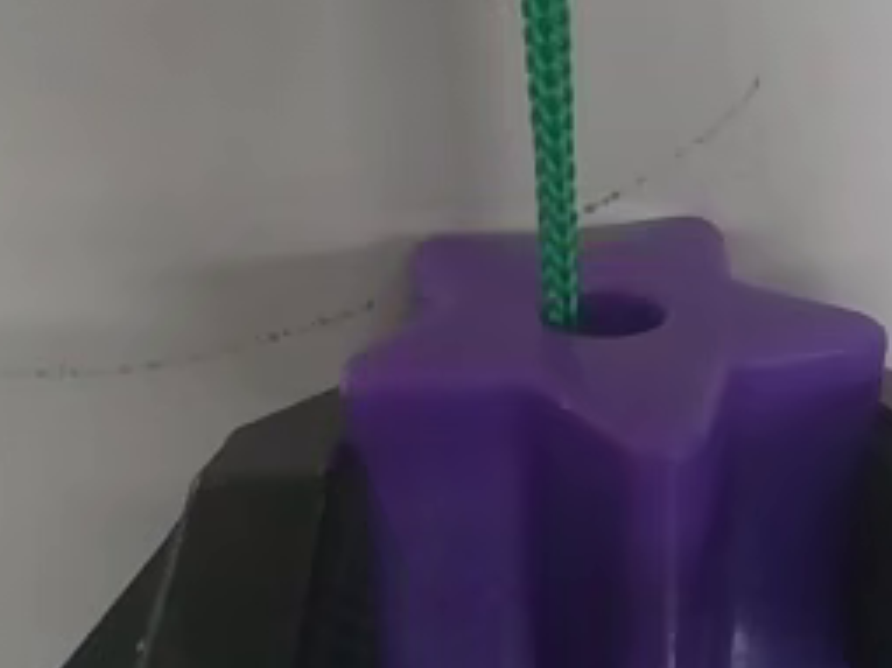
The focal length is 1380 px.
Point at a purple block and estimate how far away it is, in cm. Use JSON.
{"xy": [606, 505], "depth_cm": 7.7}
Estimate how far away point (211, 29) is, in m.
0.091
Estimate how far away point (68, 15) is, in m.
0.090
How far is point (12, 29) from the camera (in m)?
0.090
